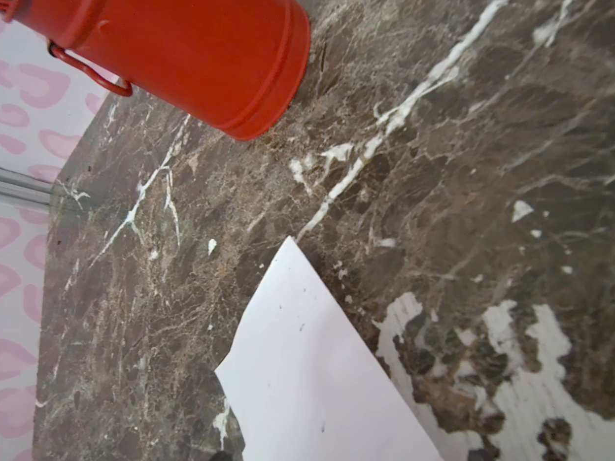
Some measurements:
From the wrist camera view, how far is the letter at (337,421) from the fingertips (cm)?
4 cm
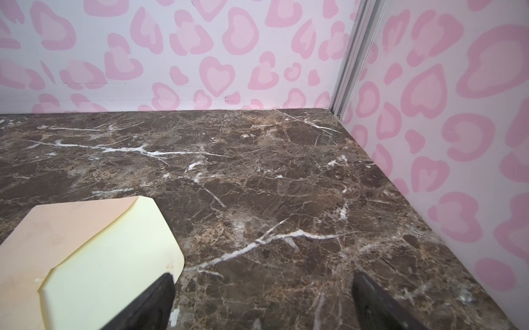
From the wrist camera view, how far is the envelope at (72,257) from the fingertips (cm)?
20 cm
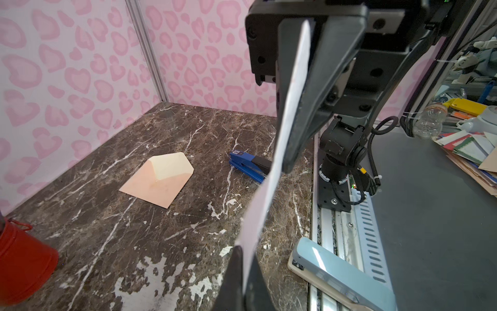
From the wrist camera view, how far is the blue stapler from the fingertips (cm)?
37 cm
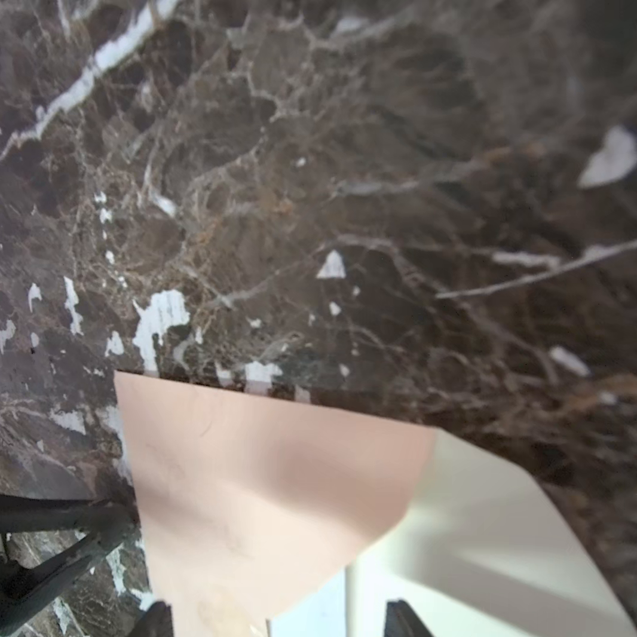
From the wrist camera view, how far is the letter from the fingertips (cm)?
5 cm
